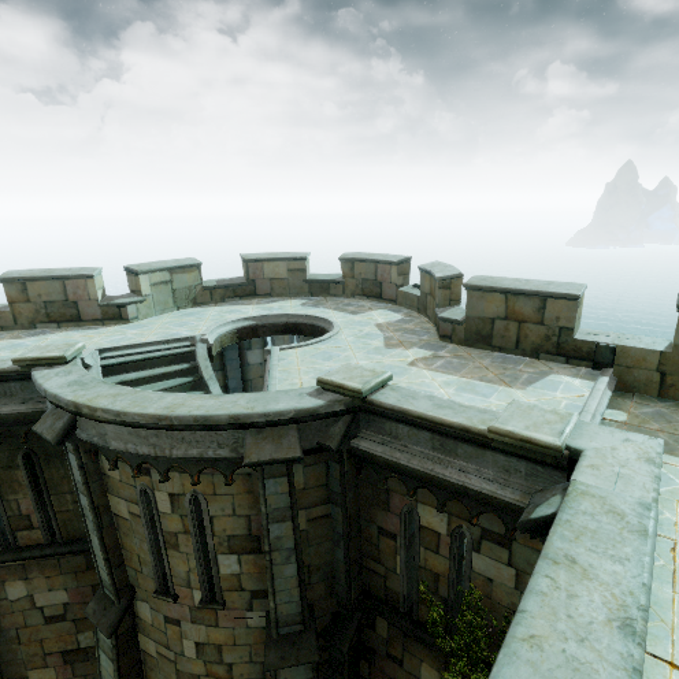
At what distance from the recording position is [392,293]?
14.3 meters

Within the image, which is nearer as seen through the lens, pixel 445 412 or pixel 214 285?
pixel 445 412

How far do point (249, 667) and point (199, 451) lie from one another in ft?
16.9

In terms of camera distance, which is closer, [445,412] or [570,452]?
[570,452]

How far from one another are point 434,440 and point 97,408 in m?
5.40

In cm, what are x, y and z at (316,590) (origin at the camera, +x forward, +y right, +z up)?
(857, -42, -496)

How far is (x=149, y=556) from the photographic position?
860 cm

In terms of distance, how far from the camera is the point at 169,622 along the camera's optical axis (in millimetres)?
9043

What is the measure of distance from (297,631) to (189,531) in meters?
2.86

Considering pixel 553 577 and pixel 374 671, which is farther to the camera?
pixel 374 671

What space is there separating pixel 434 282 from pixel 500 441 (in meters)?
6.32

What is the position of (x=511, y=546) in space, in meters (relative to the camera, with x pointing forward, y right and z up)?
(6.42, 2.64, -3.18)

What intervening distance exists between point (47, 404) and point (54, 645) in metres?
6.76

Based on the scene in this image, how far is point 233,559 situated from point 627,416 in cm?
748

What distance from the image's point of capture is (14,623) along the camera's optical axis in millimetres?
11113

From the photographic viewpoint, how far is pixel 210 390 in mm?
10748

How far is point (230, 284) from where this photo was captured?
15405 mm

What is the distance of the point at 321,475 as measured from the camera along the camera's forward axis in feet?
25.9

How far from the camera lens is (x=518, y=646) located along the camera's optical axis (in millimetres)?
2910

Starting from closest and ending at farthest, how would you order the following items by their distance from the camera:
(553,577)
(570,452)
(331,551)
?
(553,577) < (570,452) < (331,551)

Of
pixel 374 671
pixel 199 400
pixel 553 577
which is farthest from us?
pixel 374 671

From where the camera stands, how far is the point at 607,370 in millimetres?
7955

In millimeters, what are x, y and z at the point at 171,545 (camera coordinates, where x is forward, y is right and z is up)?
(8345, -3088, -3855)
